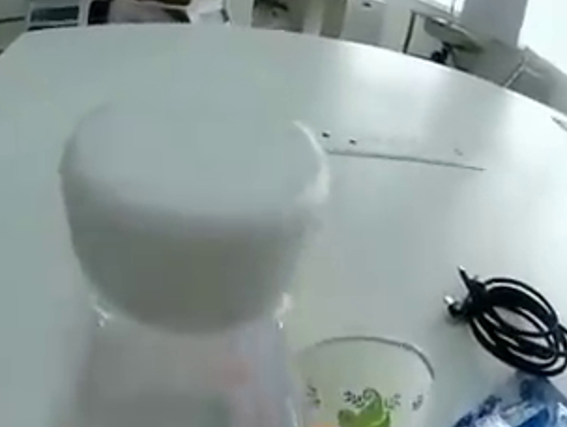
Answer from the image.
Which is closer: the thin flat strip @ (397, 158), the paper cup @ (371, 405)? the paper cup
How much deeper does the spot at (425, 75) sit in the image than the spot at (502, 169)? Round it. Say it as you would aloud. thirty-six centimetres
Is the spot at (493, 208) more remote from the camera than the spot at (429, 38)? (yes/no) no
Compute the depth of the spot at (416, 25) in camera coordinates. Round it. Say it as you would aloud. two hundred eighty-seven centimetres
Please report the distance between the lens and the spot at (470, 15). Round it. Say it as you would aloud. two hundred sixty-four centimetres
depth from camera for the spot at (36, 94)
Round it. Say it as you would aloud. forty-three centimetres
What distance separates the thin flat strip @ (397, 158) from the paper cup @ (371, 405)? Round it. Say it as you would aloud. thirty-seven centimetres
